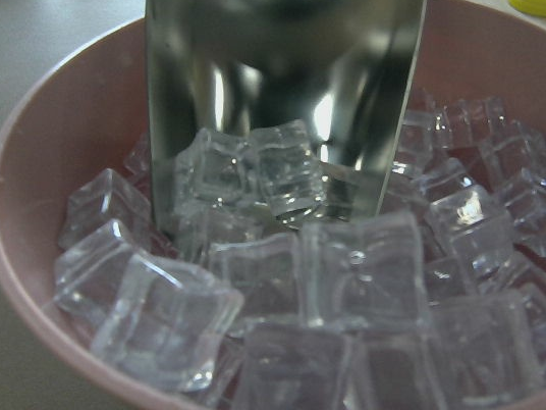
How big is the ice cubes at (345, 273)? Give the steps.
Physical span ≈ 3.3 cm
Edges: (298, 279), (422, 265)
Span in pixels = √((422 - 298)² + (279 - 265)²) = 125 px
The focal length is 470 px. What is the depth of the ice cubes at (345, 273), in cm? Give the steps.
Depth = focal length · physical span / span in pixels = 470 · 3.3 / 125 = 12.4 cm
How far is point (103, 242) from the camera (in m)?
0.133
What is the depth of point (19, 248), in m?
0.124
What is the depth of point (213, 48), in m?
0.180
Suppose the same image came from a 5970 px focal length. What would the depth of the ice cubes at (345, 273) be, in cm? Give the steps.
Depth = focal length · physical span / span in pixels = 5970 · 3.3 / 125 = 157.6 cm
